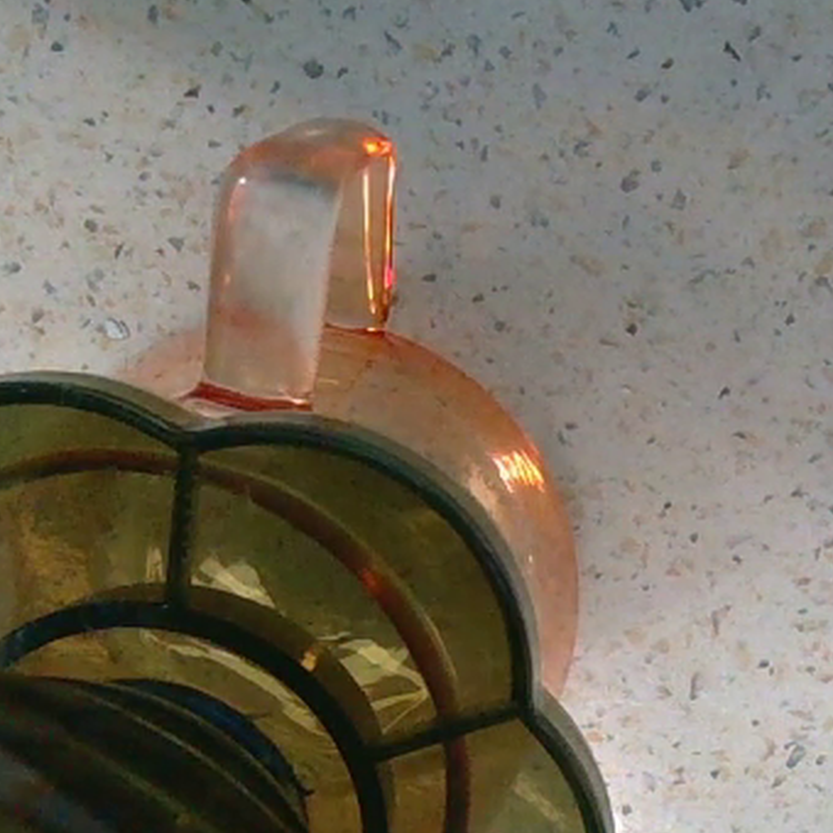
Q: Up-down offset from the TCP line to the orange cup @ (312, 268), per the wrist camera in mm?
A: up: 42 mm
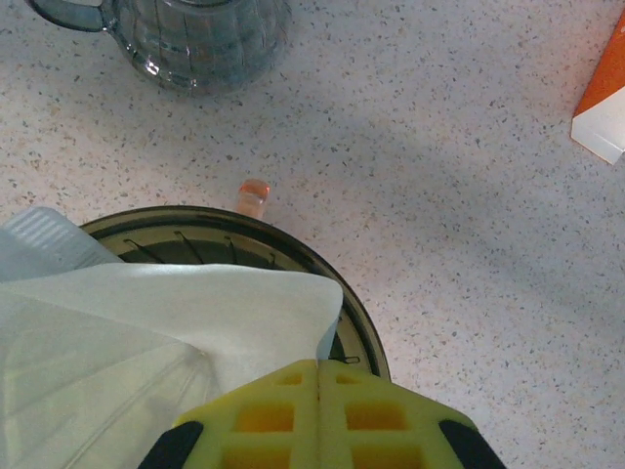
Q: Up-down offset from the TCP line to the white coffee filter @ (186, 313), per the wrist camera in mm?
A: up: 12 mm
